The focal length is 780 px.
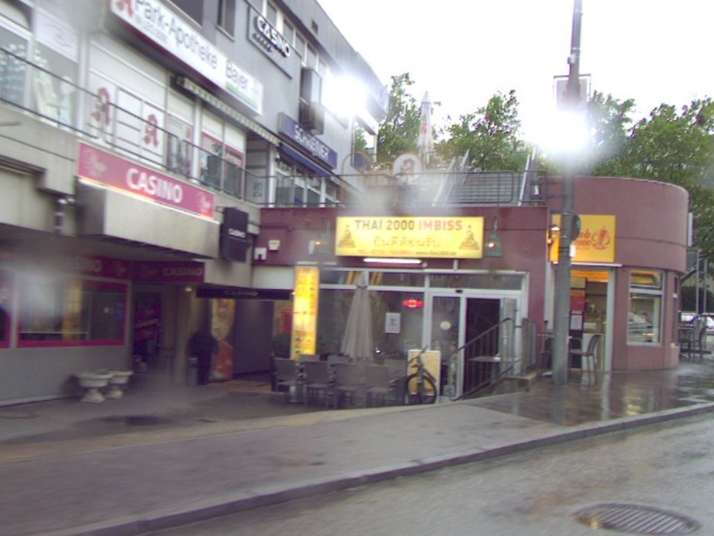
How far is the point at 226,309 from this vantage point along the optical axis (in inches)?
739

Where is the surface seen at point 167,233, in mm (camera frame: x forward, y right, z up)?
(12515, -3109, 556)

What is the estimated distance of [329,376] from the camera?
573 inches

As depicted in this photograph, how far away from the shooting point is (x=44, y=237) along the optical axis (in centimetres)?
1110

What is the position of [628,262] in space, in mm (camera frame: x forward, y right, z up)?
(16583, 5321, 67)

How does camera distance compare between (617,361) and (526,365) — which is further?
(617,361)

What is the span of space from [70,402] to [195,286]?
5.43m

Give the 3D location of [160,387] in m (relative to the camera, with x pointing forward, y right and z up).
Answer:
(16.58, -4.31, -2.51)

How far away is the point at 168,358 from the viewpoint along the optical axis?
17343mm

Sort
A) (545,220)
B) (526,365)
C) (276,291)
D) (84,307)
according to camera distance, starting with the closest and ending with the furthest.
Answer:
(526,365)
(84,307)
(545,220)
(276,291)

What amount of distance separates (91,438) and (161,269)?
5897 millimetres

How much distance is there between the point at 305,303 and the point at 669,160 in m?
42.5

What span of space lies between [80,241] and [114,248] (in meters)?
1.15

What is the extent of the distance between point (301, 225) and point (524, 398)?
22.5 feet

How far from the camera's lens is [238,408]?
553 inches

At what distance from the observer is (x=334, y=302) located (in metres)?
18.8

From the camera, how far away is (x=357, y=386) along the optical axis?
47.9 feet

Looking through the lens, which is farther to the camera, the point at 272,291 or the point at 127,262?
the point at 272,291

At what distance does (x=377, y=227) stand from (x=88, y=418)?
289 inches

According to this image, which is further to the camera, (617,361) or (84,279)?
(617,361)

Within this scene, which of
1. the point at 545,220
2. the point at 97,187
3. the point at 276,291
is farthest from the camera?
the point at 276,291

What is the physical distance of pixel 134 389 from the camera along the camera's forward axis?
1566cm

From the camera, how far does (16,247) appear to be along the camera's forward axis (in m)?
12.1
